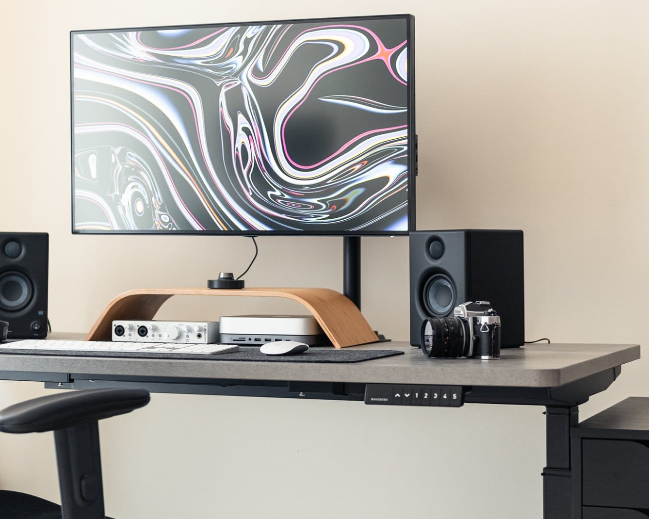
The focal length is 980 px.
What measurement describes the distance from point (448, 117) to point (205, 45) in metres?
0.62

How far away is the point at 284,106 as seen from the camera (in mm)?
2083

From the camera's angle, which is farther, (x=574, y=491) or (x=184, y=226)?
(x=184, y=226)

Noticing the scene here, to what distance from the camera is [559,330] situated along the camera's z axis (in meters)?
2.30

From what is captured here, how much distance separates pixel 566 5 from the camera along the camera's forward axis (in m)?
2.28

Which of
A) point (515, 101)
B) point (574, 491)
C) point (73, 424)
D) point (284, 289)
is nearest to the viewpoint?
point (73, 424)

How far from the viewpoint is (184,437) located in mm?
2549

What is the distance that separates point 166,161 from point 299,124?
0.31 metres

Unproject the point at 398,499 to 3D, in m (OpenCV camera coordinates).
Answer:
(0.18, 0.58, 2.40)

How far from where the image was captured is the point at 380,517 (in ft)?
7.92

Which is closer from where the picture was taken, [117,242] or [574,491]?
[574,491]

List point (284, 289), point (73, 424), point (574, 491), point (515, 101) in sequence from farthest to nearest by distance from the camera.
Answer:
point (515, 101)
point (284, 289)
point (574, 491)
point (73, 424)

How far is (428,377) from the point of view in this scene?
4.99ft

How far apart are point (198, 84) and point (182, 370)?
2.49 feet

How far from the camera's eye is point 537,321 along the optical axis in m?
2.31

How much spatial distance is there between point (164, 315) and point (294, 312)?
34 cm

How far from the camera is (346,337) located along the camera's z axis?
1.93 metres

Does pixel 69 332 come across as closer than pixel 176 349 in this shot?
No

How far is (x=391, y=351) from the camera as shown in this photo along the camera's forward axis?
70.6 inches

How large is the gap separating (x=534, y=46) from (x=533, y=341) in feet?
2.26

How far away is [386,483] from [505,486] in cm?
28

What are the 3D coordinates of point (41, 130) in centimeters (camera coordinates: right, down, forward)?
(-77, -35, 262)

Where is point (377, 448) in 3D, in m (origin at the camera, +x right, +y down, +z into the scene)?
(0.13, 0.46, 2.42)
